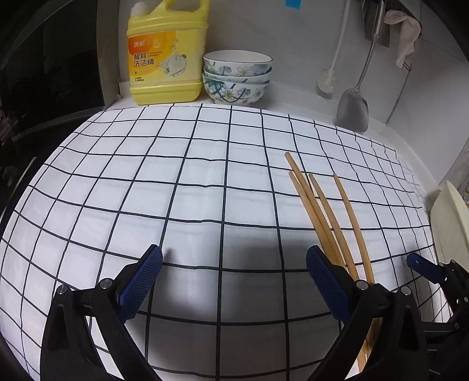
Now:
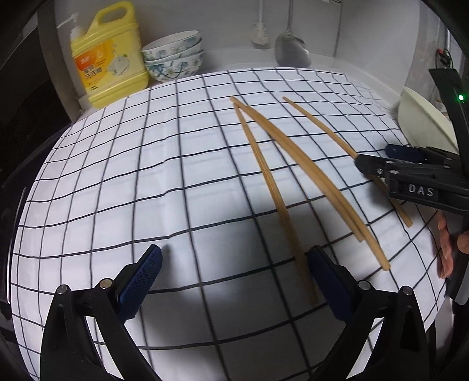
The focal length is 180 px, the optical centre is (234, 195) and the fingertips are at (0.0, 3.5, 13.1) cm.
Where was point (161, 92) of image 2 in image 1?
[212, 115]
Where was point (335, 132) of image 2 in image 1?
[379, 229]
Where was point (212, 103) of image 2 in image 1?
[267, 153]
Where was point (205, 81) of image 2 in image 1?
[263, 120]
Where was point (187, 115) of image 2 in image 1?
[236, 161]
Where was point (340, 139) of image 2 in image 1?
[382, 239]
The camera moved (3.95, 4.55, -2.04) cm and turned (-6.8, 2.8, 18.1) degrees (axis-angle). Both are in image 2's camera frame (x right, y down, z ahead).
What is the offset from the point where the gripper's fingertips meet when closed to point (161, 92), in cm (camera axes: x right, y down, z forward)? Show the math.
Same point in image 1: (212, 115)
Lens distortion: too large to triangulate
Depth ≈ 24.8 cm
Right of the camera ≈ -12.3 cm
Down from the camera ≈ -17.3 cm
Offset = (right, down, depth) − fingertips = (-12.3, -17.3, 24.8) − (0.0, 3.5, 13.1) = (-12.3, -20.8, 11.7) cm
Would the fingertips close on that exact spot? no
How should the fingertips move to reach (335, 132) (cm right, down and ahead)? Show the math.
Same point in image 1: (379, 229)
Lens distortion: too large to triangulate
Depth ≈ 19.0 cm
Right of the camera ≈ 12.7 cm
Down from the camera ≈ -7.9 cm
Offset = (right, down, depth) − fingertips = (12.7, -7.9, 19.0) − (0.0, 3.5, 13.1) = (12.7, -11.4, 5.9) cm
Would the fingertips close on that exact spot? no
